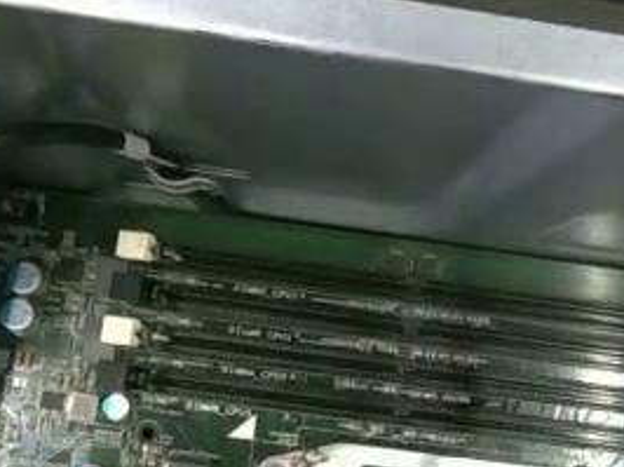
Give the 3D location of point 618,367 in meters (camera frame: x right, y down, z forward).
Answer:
(0.079, 0.034, 0.241)

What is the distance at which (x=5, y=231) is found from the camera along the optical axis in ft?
0.776

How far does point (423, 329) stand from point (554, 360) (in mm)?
35

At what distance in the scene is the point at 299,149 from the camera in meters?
0.180

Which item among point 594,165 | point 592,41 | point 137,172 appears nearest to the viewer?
point 592,41

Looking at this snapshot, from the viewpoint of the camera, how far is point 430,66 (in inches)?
3.71

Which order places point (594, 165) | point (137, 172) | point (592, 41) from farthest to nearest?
1. point (137, 172)
2. point (594, 165)
3. point (592, 41)

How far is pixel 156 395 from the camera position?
23.3 centimetres

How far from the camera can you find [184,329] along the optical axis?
0.234m

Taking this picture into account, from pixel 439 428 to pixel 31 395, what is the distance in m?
0.102

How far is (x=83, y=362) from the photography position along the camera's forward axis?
0.233 m

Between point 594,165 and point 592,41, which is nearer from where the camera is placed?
point 592,41

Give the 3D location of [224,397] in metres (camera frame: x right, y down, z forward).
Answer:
(-0.022, 0.041, 0.234)

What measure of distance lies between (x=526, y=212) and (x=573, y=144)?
0.174 feet

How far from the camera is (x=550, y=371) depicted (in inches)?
9.46

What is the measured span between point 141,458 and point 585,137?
14.0 centimetres

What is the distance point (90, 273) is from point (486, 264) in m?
0.102

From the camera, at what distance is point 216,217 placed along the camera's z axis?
0.785 ft

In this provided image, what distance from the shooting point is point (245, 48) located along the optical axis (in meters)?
0.096

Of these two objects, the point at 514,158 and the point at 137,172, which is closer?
the point at 514,158

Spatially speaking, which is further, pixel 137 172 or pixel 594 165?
pixel 137 172

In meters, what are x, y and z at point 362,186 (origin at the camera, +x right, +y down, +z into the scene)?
(0.011, -0.010, 0.200)

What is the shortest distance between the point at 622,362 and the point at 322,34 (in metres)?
0.176
